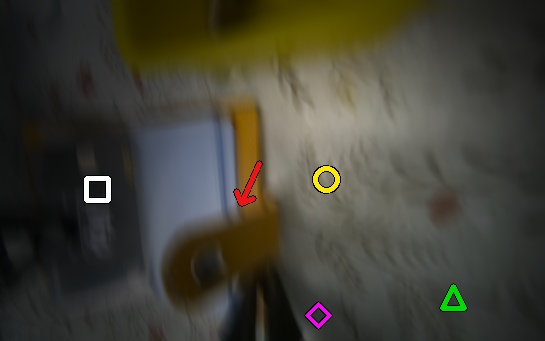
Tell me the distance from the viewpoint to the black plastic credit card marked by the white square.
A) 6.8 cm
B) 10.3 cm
B) 10.3 cm
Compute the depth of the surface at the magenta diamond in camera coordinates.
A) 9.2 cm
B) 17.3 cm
A) 9.2 cm
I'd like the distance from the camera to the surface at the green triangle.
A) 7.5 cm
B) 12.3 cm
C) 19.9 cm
A) 7.5 cm
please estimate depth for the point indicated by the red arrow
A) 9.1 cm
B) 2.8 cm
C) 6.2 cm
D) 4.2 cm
A) 9.1 cm
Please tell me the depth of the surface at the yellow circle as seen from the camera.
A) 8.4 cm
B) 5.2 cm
A) 8.4 cm
